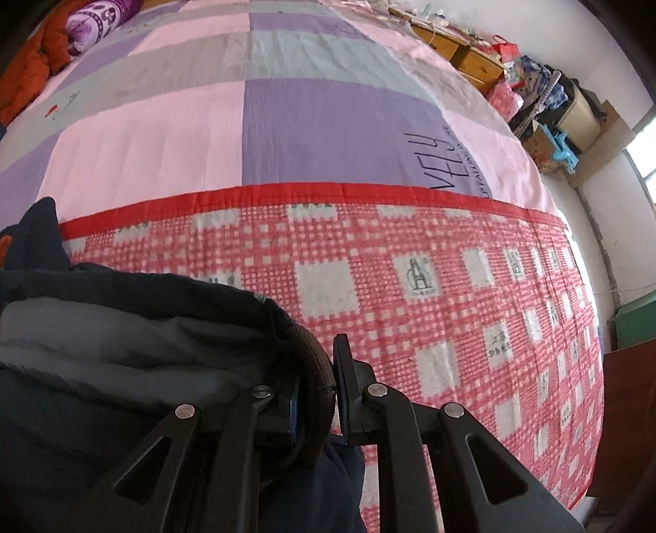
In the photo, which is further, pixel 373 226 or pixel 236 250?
pixel 373 226

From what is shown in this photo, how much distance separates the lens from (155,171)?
18.4 cm

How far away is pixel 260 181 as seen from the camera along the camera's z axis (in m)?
0.199

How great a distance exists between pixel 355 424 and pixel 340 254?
0.137 m

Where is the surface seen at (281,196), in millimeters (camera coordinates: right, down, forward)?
(-34, -66, 197)

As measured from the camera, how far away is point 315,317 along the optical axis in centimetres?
16.8

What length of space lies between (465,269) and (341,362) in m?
0.177

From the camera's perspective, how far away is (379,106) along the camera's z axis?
277mm

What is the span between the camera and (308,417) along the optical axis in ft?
0.279

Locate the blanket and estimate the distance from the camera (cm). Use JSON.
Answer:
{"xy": [451, 308], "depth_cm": 19.2}

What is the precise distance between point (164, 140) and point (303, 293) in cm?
21.8

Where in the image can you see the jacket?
(122, 340)

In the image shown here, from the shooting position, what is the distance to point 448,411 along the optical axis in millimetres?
64

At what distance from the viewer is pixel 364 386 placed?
0.080m

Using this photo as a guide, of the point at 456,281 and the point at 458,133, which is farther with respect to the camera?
the point at 458,133

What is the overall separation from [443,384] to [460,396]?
0.023 metres

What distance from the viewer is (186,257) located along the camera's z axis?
0.543 ft

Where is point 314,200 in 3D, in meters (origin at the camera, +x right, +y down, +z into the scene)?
(-0.007, -0.064, 0.202)

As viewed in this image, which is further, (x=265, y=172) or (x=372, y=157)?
(x=372, y=157)
